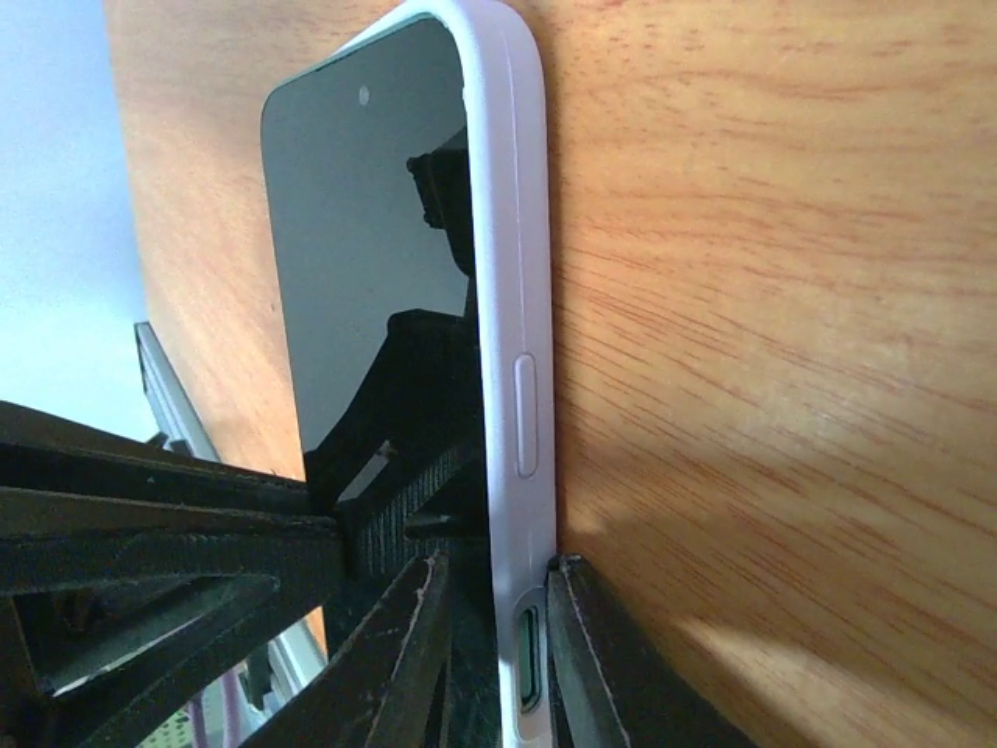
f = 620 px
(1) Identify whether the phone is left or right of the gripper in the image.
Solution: left
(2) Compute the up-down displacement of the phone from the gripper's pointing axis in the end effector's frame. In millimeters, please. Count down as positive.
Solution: -63
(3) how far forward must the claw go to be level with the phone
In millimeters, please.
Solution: 25
